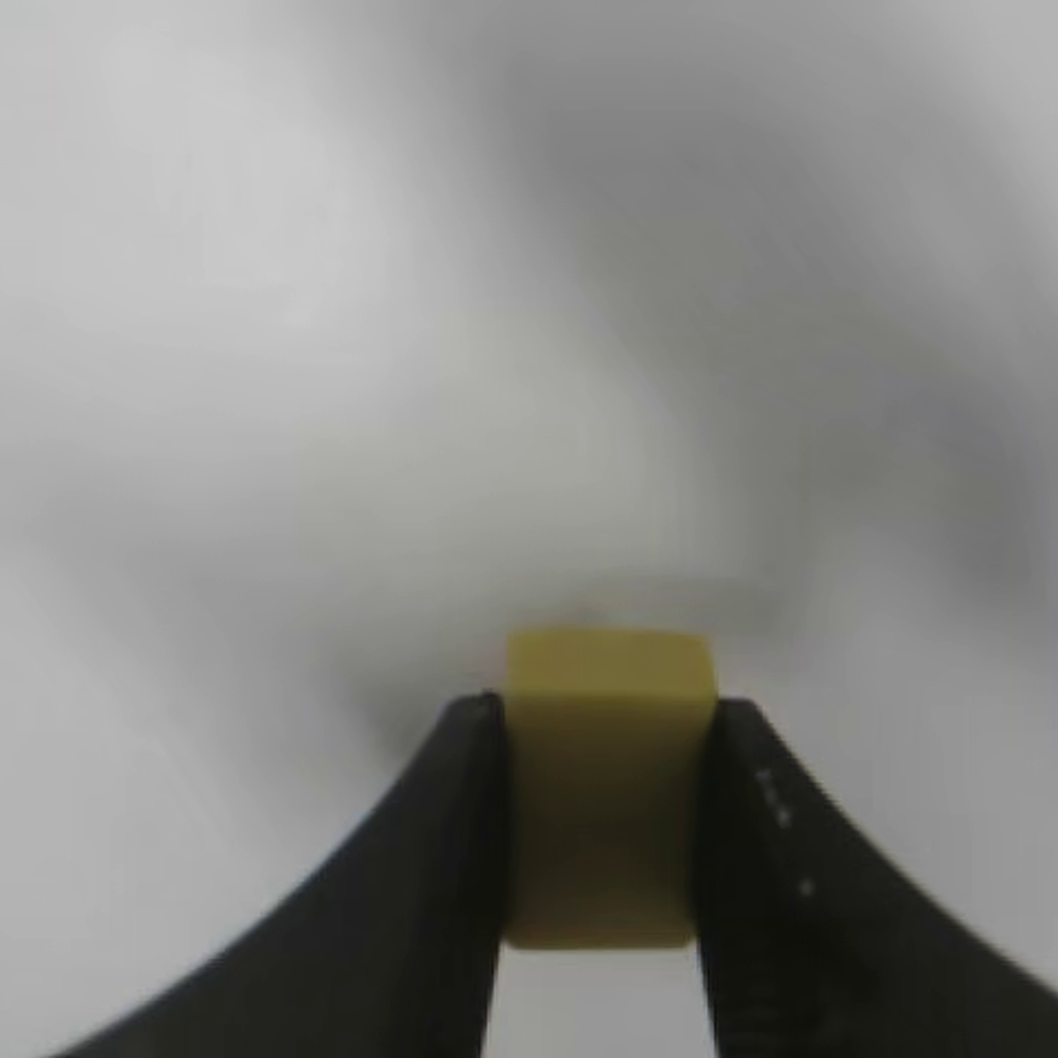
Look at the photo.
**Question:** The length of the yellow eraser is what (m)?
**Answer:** 0.032

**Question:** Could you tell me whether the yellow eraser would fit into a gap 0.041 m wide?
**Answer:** yes

